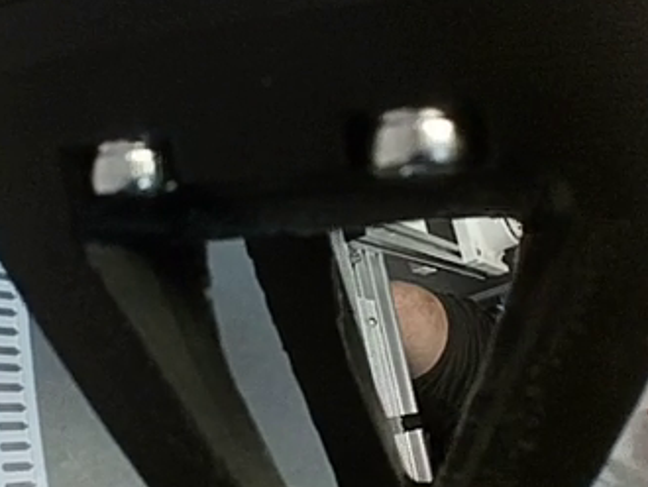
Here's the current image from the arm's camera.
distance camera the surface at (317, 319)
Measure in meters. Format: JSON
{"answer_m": 0.10}
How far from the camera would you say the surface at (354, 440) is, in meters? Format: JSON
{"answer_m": 0.10}
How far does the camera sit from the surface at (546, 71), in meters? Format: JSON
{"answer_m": 0.03}
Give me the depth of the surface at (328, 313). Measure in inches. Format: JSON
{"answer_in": 4}
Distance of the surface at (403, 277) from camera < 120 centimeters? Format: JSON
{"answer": true}
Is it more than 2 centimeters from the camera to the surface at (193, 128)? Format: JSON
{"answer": true}
